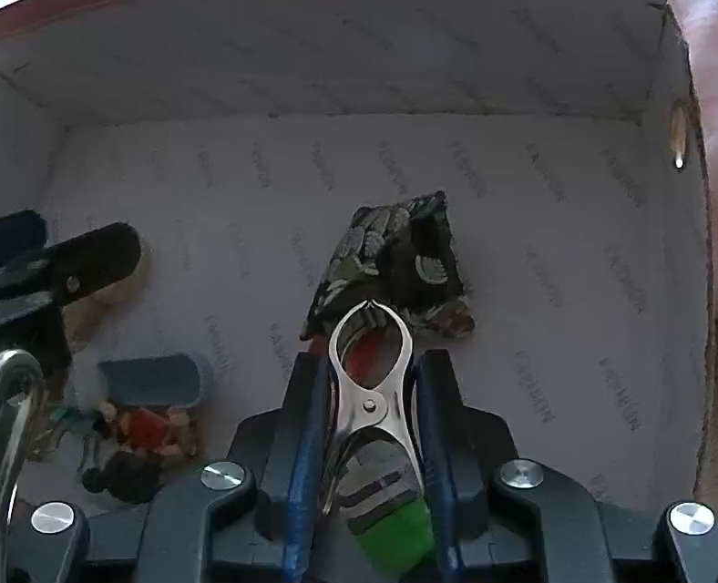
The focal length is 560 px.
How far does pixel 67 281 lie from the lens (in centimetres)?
15.4

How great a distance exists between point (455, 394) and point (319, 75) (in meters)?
0.13

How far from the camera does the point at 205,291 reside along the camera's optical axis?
20.3 centimetres

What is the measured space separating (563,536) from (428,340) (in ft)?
0.34

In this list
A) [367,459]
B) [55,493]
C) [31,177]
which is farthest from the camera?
[31,177]

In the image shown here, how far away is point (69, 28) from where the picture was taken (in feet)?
0.58

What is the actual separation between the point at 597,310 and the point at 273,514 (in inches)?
4.74

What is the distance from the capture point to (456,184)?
185 mm

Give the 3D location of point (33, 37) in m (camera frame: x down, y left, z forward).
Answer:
(-0.099, 0.135, 0.183)

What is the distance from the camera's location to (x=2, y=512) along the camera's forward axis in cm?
6.8

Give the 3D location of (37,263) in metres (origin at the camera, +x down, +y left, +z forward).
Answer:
(-0.006, 0.092, 0.142)

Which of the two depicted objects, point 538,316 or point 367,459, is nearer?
point 367,459

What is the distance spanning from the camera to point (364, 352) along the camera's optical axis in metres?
0.13

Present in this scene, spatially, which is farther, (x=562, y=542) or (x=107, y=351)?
(x=107, y=351)

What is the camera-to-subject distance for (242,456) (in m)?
0.09

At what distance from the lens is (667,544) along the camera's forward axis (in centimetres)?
6.6

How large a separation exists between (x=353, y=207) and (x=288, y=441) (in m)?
0.12
